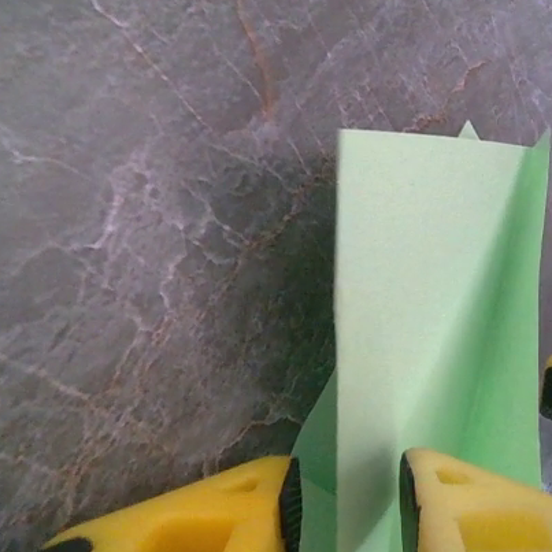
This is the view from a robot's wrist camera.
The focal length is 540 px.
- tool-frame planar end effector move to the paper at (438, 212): right 19 millimetres; up 33 millimetres
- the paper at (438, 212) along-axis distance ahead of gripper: 47 millimetres
